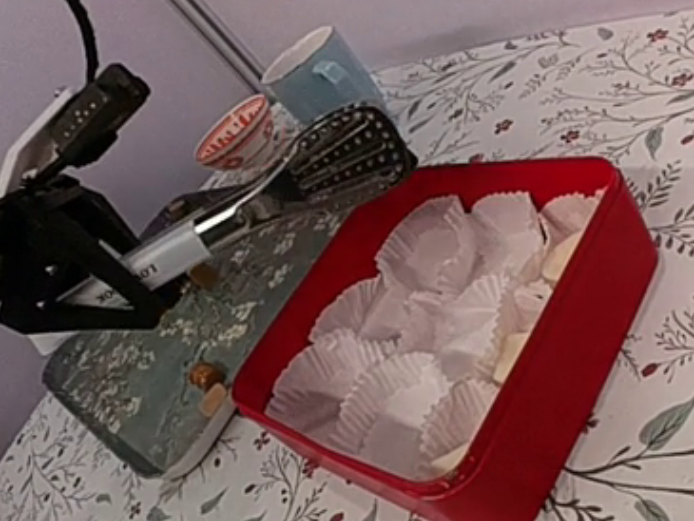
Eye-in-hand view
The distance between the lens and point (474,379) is 12 in.
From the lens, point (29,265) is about 12 in away.
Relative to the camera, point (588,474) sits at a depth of 10 in.
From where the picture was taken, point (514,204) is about 14 in away.
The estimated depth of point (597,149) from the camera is 16 in.
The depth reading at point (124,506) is 18 in.
